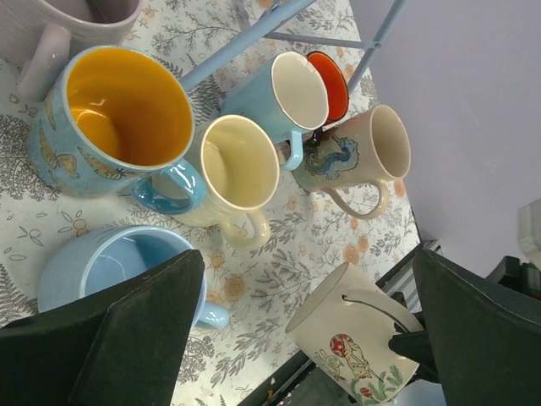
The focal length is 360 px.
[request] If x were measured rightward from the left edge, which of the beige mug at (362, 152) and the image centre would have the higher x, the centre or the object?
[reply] the object
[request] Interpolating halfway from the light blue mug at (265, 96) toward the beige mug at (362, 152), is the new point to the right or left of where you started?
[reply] right
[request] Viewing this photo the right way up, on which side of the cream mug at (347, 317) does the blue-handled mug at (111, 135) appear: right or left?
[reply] left
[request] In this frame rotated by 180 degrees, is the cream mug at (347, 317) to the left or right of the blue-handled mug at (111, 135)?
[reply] left
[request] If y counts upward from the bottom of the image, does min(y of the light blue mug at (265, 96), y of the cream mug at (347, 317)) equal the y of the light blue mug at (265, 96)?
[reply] no
